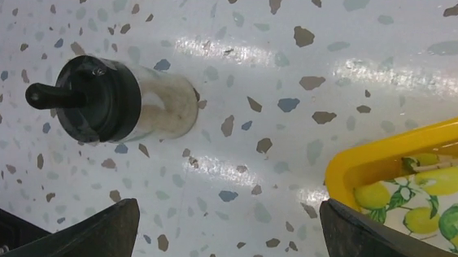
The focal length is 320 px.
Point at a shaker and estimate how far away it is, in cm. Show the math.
Location: (111, 101)
Endpoints: (111, 60), (111, 141)
Size in the image = 141 - 60 = 81 px
Actual size ~ 5.7 cm
Depth = focal length * actual size / size in the image = 320 * 5.7 / 81 = 22.5 cm
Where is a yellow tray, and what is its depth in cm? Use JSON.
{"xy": [373, 162], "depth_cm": 20.0}
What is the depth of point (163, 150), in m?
0.333
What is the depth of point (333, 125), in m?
0.265
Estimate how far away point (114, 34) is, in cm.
34.0
